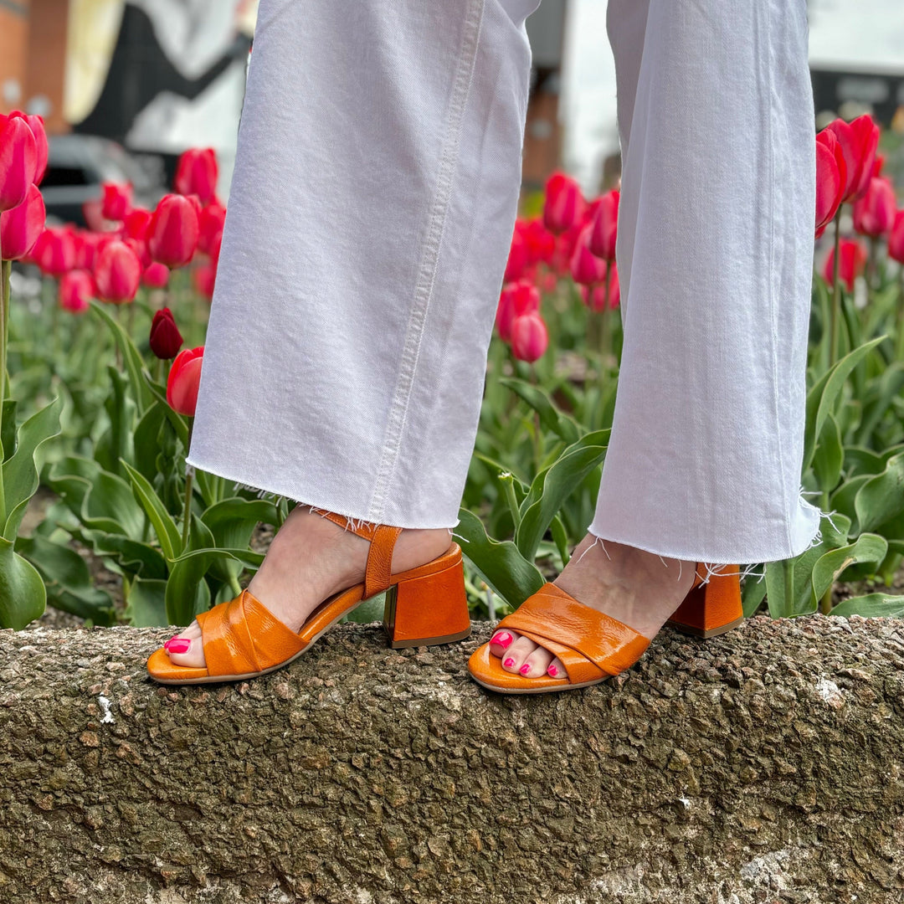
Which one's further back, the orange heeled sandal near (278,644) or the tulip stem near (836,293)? The tulip stem.
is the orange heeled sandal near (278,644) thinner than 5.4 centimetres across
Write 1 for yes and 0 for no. 0
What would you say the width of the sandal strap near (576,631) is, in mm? ~53 millimetres.
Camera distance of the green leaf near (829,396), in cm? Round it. ~130 centimetres.
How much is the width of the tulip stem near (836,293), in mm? ~7 millimetres.
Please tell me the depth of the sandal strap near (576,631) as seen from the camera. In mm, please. ~1067 millimetres.
